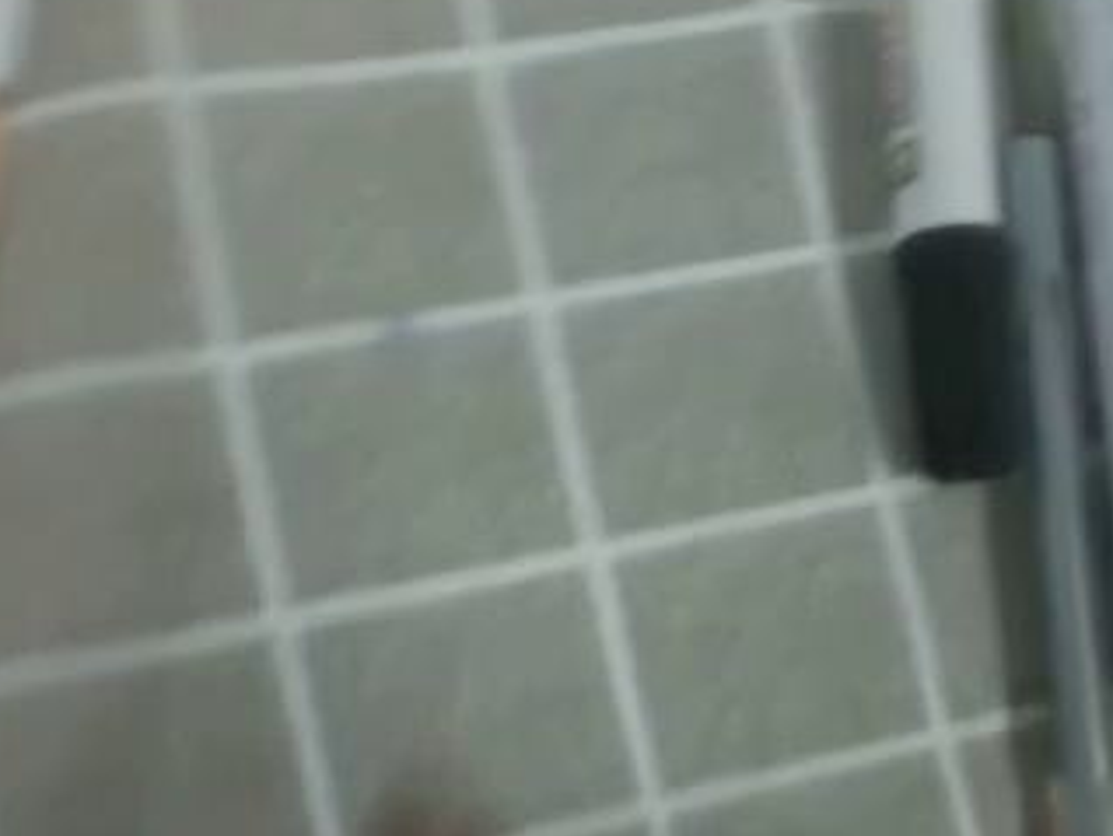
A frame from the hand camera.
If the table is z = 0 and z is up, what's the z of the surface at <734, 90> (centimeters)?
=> 0.0
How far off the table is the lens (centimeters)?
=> 30.2
